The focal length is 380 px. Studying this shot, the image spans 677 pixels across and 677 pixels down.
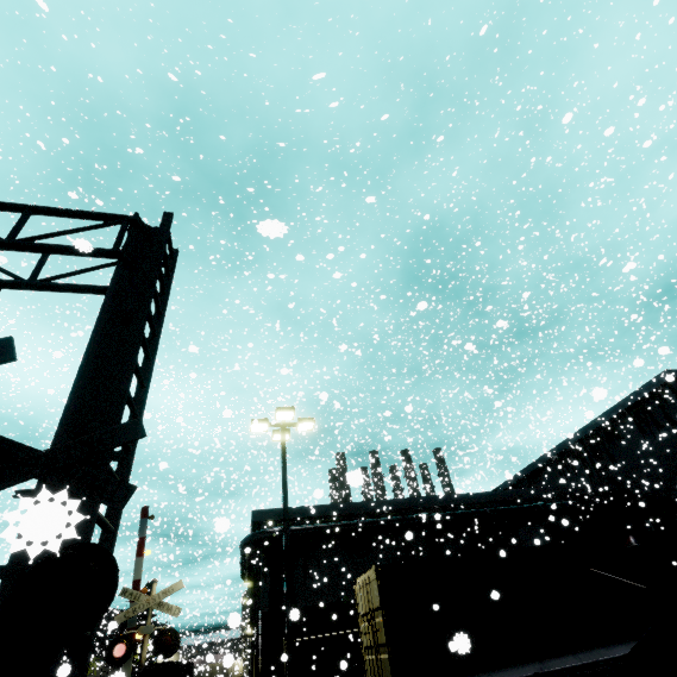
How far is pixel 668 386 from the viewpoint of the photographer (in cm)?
2815

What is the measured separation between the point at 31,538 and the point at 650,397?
128 ft

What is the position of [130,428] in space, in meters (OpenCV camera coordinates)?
(-2.19, 0.96, 4.08)

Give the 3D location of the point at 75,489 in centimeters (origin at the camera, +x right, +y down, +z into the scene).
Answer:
(-247, 143, 365)

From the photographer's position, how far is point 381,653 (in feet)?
29.4

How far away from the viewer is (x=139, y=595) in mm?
11975

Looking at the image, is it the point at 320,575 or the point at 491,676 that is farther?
the point at 320,575

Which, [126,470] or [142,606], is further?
[142,606]

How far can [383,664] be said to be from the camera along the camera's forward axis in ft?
28.5

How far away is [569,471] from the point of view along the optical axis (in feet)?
122

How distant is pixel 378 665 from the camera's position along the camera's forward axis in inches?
355

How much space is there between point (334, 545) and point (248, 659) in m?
54.3

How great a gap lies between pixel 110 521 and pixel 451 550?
28099 millimetres

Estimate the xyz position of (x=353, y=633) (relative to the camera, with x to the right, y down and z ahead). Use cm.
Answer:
(98, 1808, 2278)

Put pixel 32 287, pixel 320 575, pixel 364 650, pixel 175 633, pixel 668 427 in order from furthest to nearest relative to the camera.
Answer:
pixel 668 427, pixel 320 575, pixel 175 633, pixel 364 650, pixel 32 287

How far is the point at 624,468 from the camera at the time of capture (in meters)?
31.8

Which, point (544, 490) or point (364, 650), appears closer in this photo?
point (364, 650)

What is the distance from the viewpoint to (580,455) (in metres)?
36.1

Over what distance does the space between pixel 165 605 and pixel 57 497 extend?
1422 centimetres

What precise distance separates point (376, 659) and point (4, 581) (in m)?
8.87

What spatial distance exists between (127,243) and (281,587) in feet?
78.1

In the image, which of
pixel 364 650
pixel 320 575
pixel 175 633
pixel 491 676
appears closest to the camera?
pixel 491 676

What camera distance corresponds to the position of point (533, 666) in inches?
336
